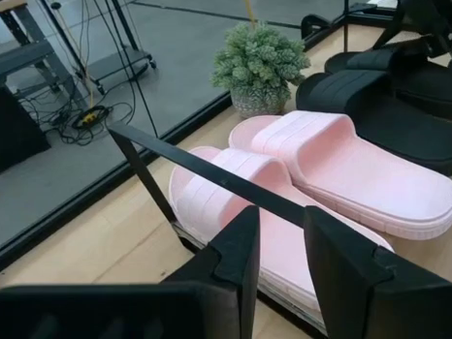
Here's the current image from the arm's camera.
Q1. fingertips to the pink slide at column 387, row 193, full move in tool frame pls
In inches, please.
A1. 4.3 in right, then 2.5 in down, then 6.5 in forward

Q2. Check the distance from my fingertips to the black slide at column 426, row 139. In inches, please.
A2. 11.0 in

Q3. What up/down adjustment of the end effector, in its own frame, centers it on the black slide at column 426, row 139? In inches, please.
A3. 1.1 in down

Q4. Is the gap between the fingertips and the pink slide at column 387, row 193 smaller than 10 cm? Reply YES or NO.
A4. NO

